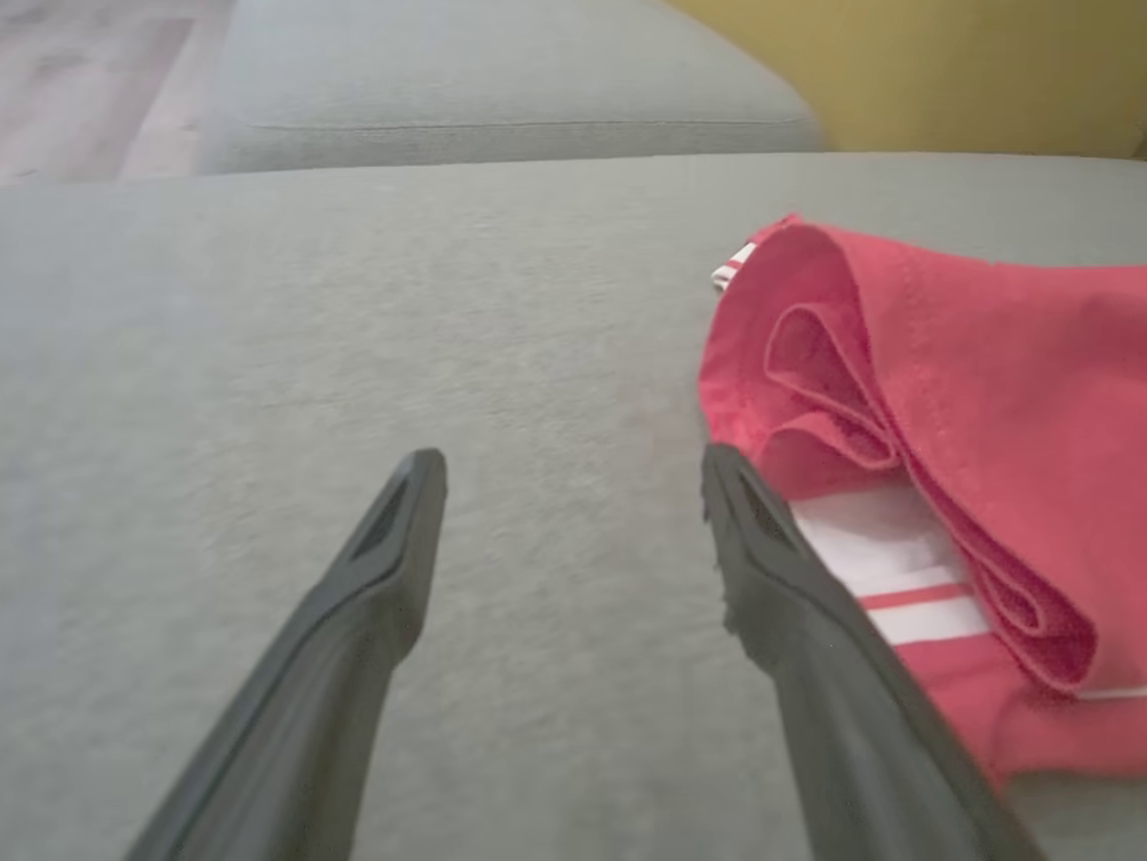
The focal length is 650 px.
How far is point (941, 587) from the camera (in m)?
0.151
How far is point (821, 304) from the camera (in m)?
0.169
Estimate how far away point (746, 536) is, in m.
0.086
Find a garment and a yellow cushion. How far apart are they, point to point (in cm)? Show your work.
Garment: pixel (1114, 435), depth ≈ 15.3 cm
Yellow cushion: pixel (915, 21), depth ≈ 54.7 cm
Gap in the image plane ≈ 37.9 cm
Depth gap = 54.7 - 15.3 = 39.4 cm
Distance = √(gap in the image plane² + depth gap²) = √(37.9² + 39.4²) = 54.7 cm
